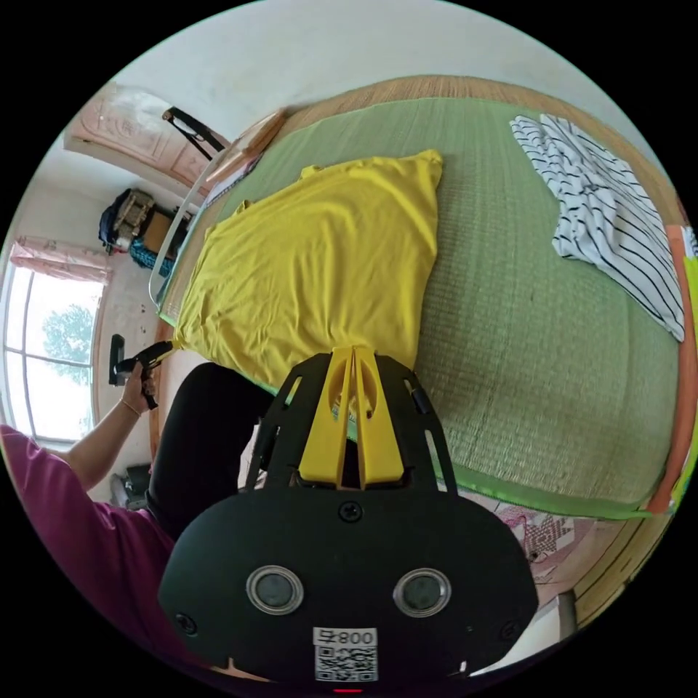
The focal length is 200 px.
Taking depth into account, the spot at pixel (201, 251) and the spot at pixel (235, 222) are 25.0 cm apart.
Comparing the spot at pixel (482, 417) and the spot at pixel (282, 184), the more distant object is the spot at pixel (282, 184).
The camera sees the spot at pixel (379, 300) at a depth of 20.6 cm.
